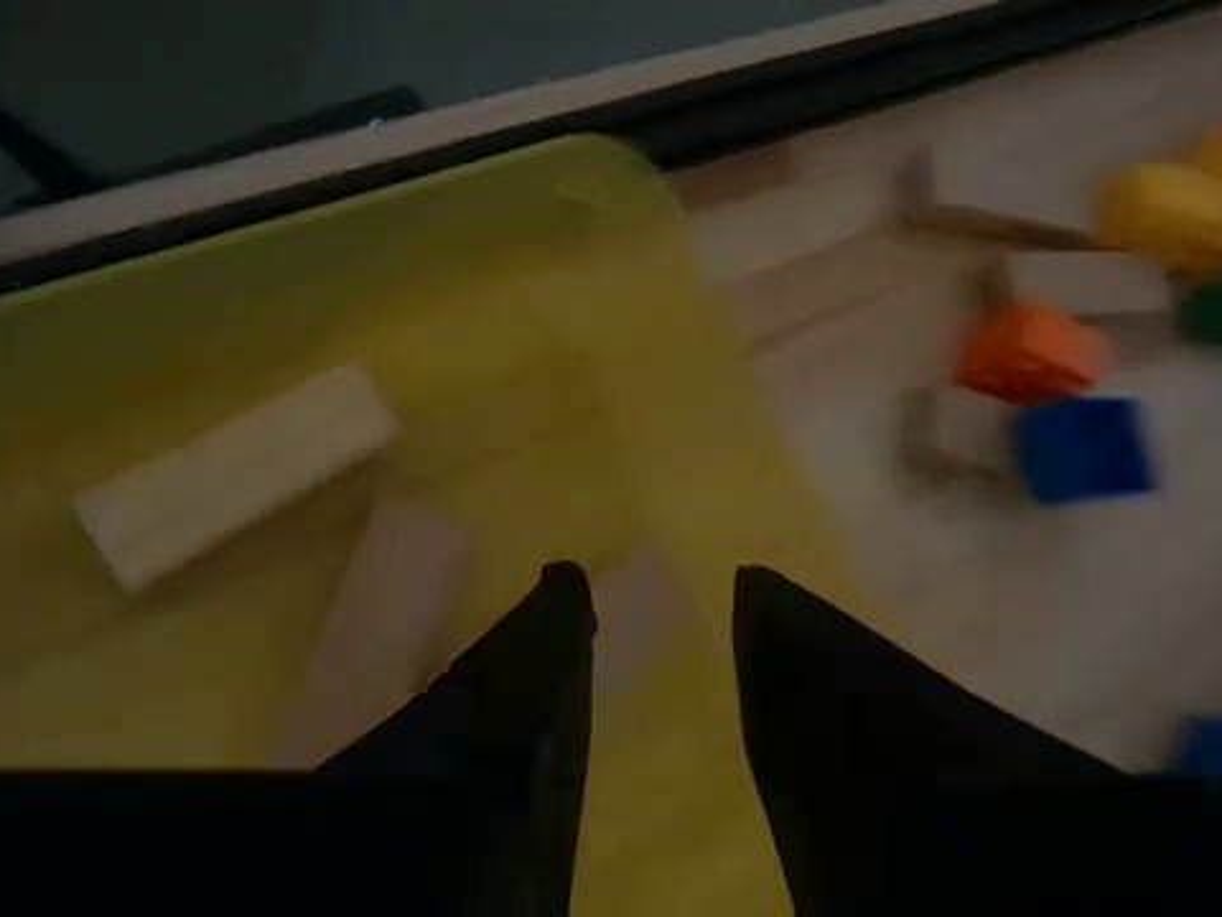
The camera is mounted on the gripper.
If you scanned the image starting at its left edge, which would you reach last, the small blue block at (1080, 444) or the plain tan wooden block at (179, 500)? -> the small blue block
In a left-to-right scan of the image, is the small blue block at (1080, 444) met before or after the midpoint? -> after
